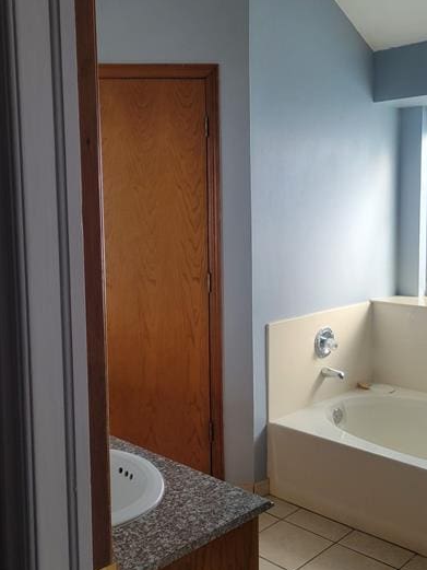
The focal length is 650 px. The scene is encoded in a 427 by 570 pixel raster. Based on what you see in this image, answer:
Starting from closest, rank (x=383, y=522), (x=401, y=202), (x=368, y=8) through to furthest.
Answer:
1. (x=383, y=522)
2. (x=368, y=8)
3. (x=401, y=202)

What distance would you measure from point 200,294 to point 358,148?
137cm

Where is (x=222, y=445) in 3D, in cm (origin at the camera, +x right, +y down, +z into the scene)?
(4, 78, 317)

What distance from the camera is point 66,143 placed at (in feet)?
2.57

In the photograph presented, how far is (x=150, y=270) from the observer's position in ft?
10.0

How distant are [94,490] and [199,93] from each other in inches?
92.2

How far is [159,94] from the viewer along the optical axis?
2.92 meters

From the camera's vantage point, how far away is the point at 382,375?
12.9 feet

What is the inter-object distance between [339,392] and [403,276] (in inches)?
36.3

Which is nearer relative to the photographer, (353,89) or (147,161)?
(147,161)

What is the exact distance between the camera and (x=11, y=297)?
77 cm

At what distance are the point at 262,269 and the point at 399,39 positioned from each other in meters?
1.59

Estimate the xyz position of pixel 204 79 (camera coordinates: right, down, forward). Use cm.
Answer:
(-4, -94, 293)

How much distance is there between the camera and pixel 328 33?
3376 mm

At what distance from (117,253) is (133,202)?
0.25 metres

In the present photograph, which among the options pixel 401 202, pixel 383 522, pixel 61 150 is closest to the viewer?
pixel 61 150

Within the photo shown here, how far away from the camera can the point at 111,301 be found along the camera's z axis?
3.08 m

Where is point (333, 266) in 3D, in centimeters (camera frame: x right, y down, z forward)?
(67, -10, 357)

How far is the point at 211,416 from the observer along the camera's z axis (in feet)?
10.3

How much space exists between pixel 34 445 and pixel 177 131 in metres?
2.34

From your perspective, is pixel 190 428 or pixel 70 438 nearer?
pixel 70 438

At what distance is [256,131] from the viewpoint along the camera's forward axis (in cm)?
301

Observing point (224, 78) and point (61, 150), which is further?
point (224, 78)
